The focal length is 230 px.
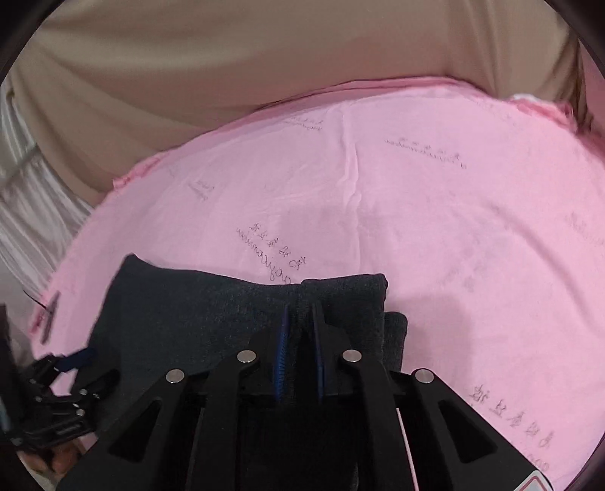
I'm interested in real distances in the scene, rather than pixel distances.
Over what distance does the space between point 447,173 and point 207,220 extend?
254 mm

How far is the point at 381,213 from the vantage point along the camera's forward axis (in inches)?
6.82

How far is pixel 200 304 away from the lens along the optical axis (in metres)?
0.170

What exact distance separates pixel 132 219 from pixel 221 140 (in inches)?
9.39

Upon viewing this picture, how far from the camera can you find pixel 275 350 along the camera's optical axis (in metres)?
0.088

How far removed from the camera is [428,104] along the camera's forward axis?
0.242m

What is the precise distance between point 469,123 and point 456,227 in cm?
17.9

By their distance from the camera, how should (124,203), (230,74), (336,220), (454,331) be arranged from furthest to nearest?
(124,203) → (230,74) → (336,220) → (454,331)

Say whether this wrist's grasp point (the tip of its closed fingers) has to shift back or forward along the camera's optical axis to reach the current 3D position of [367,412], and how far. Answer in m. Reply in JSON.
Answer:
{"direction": "back", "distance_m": 0.075}

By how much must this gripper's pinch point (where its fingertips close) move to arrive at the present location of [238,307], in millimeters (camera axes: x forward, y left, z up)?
(26, 47, 0)

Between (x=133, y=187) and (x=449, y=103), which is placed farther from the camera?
(x=133, y=187)

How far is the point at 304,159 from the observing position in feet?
0.838

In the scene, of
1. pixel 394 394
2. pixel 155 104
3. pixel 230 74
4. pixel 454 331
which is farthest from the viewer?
pixel 155 104

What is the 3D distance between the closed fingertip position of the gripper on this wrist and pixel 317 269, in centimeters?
4.2

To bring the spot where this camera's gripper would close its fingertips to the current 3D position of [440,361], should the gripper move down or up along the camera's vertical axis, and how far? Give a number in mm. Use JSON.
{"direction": "down", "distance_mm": 20}

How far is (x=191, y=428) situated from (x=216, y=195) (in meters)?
0.270

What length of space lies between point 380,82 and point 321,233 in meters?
0.313

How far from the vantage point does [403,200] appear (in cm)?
17.4

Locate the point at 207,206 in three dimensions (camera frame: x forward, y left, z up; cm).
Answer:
(27.1, 12.1, 6.0)

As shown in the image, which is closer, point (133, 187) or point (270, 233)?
point (270, 233)

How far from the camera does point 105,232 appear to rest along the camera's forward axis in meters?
0.412

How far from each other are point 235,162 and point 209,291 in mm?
225

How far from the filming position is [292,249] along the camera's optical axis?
18.1 cm

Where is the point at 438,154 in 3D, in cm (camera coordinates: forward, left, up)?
(18.9, -13.4, 10.0)

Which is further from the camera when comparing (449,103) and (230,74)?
(230,74)

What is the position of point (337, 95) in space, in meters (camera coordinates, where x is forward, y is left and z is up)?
(0.326, -0.056, 0.268)

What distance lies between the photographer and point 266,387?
0.227ft
